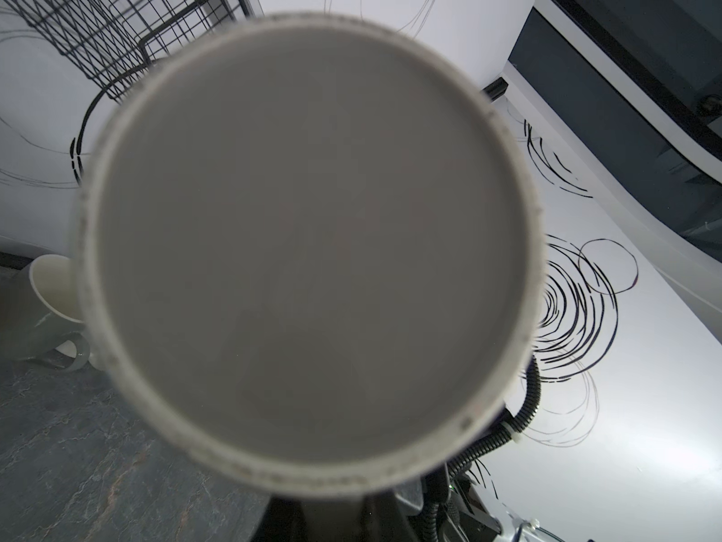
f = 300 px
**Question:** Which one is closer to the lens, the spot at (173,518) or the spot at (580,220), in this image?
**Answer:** The spot at (173,518), I think.

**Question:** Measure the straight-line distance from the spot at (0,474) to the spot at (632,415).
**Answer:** They're about 97.8 cm apart.

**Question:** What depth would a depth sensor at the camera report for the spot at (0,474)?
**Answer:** It's roughly 24.5 cm from the lens.

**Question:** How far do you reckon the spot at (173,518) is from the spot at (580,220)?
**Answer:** Approximately 93.3 cm.

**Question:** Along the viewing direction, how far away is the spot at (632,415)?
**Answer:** Depth: 66.5 cm.

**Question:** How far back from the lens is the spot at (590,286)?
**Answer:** It's about 71.7 cm away.

